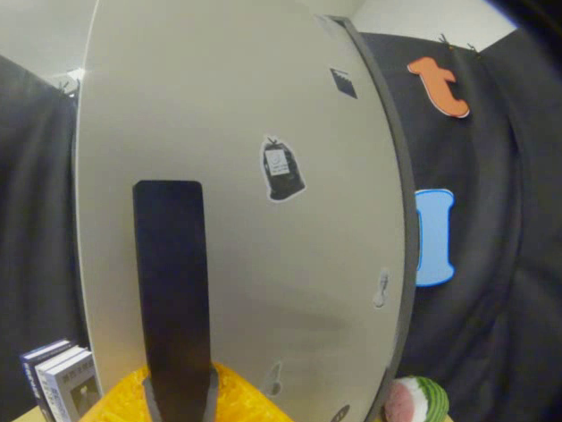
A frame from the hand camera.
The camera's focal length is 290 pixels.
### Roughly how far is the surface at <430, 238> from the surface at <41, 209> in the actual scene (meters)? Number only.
1.18

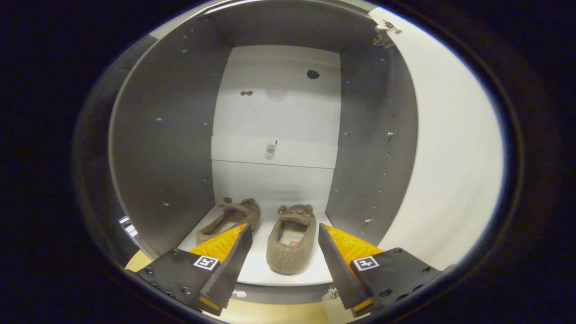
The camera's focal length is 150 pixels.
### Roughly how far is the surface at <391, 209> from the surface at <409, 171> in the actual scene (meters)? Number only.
0.07

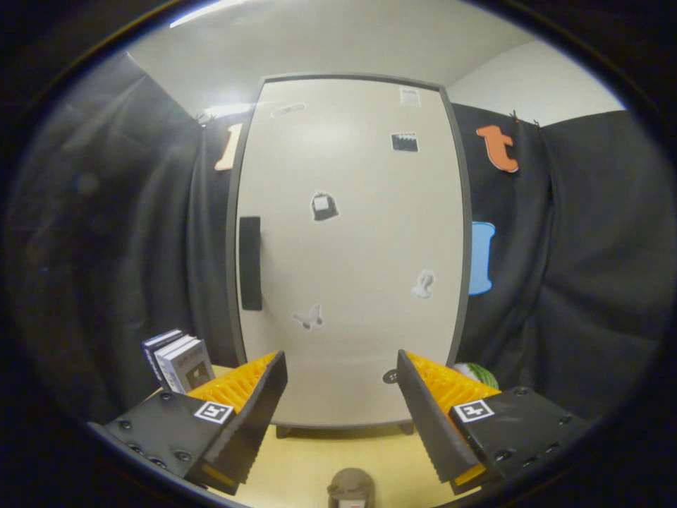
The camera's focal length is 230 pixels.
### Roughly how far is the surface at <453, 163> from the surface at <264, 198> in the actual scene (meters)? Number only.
0.29

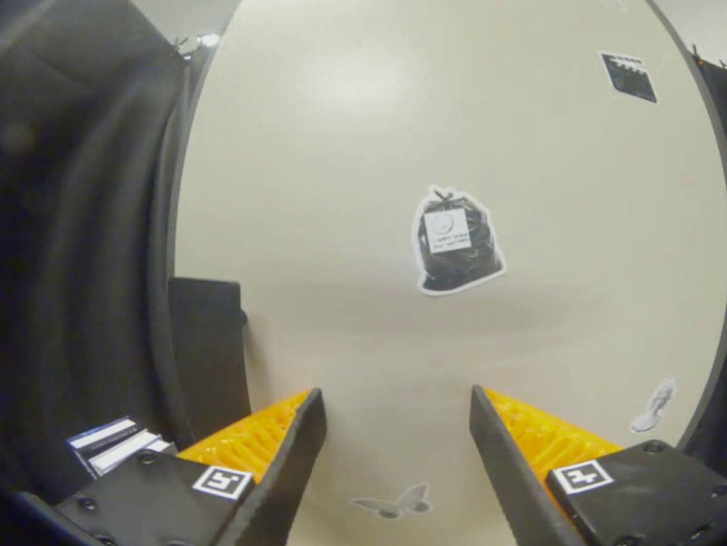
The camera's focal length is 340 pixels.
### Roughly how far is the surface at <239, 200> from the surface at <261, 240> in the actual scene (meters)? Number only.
0.02

